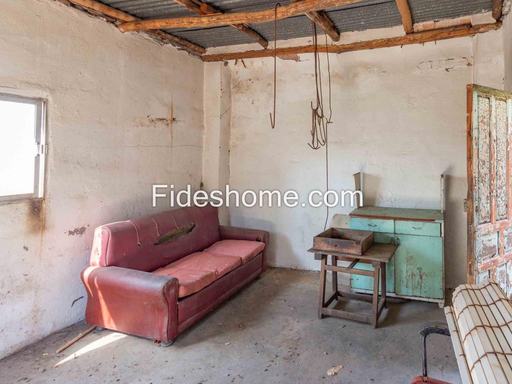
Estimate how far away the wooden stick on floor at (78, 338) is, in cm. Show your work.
Opposite edges: (55, 353), (95, 326)
Real span ≈ 41.8 cm
Apparent span = √((95 - 55)² + (353 - 326)²) = 48 px
Focal length ≈ 340 px
Distance = focal length × real span / apparent span = 340 × 41.8 / 48 = 296.1 cm
